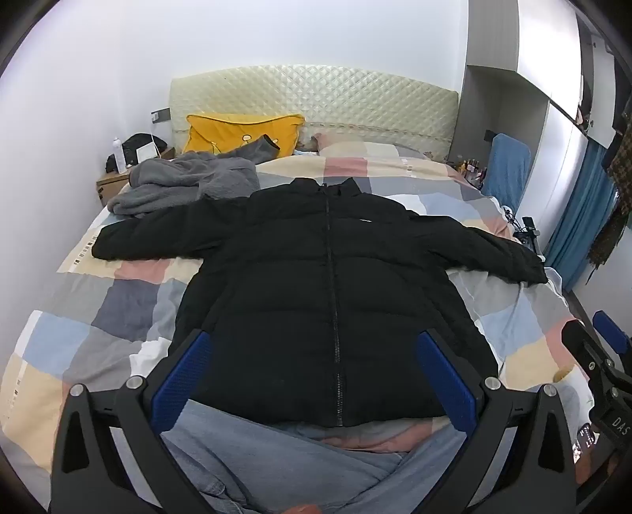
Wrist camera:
What's the camera's distance to the surface at (x=141, y=430)? Measure in mm. Just the number.
44

What's the camera's distance to the surface at (x=252, y=156)? Measure in mm. Just the number.
996

What's the camera's distance to the surface at (x=175, y=87)? Measure in mm. Just the number.
965

